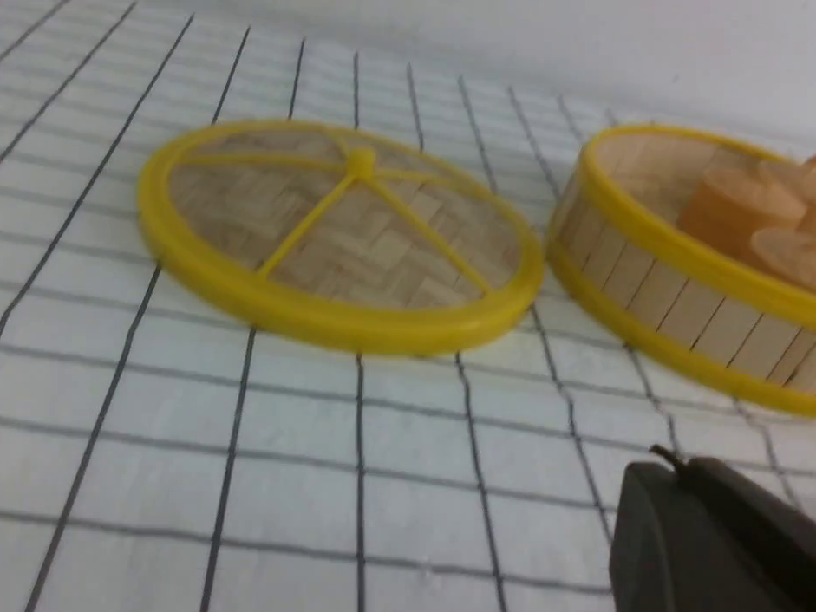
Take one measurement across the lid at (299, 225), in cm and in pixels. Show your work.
Real span ~ 20.3 cm
Opposite edges: (141, 180), (535, 293)
Span in the image = sqrt((535 - 141)**2 + (293 - 180)**2) = 410 px
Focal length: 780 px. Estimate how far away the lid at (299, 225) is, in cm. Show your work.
Depth = focal length * real span / span in the image = 780 * 20.3 / 410 = 38.6 cm
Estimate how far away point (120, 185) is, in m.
0.406
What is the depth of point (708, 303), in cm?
36.8
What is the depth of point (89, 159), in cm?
41.9
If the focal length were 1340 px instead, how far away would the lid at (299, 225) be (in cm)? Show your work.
Depth = focal length * real span / span in the image = 1340 * 20.3 / 410 = 66.3 cm
